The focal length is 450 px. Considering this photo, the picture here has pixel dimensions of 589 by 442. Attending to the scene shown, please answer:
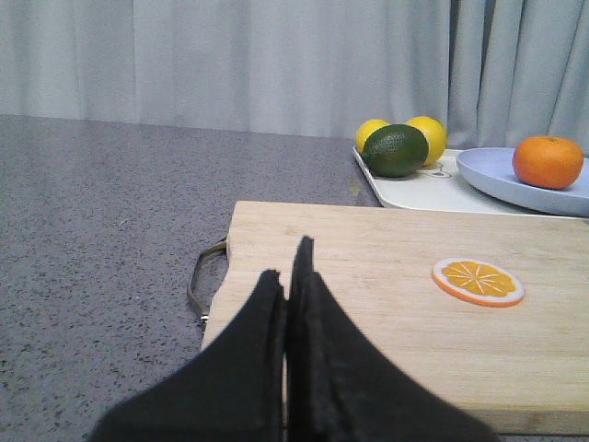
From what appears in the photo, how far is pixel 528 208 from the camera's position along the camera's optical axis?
0.491 metres

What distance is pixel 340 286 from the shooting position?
28.4 cm

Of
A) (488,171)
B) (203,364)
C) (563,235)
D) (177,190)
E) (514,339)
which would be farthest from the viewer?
(488,171)

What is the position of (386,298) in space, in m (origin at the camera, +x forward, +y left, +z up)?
(0.276, -0.055, -0.060)

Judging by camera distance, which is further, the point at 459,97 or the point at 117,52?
the point at 459,97

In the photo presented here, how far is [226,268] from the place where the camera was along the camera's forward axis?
1.075 ft

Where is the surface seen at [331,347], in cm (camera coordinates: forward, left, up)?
(7.7, -0.6, -2.5)

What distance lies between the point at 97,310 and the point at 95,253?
76 mm

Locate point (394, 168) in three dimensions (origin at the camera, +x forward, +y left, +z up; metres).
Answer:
(0.539, -0.118, 0.039)

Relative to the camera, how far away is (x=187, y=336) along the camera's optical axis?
251 mm

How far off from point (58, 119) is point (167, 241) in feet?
1.666

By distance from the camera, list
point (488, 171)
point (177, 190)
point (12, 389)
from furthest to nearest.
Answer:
point (488, 171) > point (177, 190) > point (12, 389)

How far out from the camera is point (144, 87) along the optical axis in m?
0.723

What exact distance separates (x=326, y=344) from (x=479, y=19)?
0.761 meters

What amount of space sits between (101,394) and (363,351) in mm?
177

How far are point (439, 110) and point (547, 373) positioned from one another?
23.19 inches

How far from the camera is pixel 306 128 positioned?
76.7 centimetres

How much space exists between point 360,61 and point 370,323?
1.850 feet

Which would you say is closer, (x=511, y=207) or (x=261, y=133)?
(x=511, y=207)

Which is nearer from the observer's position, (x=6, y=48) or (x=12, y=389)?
(x=12, y=389)

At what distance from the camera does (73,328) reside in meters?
0.251

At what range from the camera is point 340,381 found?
2.60 inches

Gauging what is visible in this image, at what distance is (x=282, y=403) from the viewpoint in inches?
3.23
